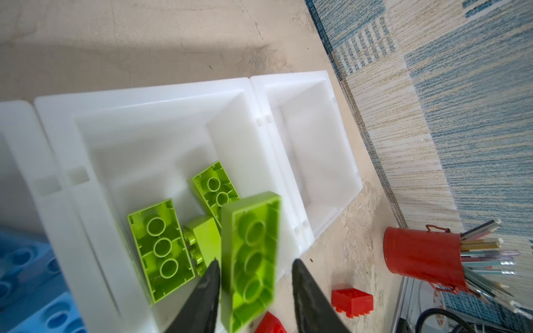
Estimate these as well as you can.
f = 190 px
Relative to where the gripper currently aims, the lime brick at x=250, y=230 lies 0.00 meters to the left and 0.02 meters up.
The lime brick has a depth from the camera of 0.09 meters.
